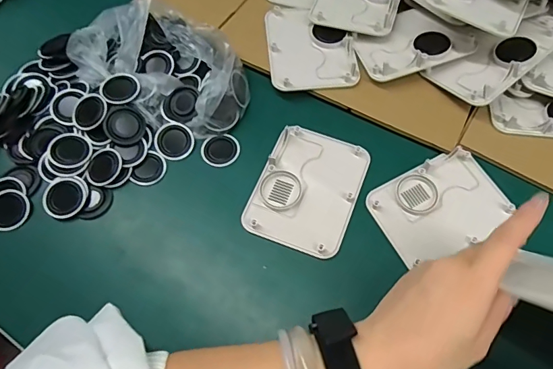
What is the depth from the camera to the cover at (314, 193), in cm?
41.2
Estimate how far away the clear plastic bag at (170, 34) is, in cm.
43.7
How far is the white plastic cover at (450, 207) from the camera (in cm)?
40.8
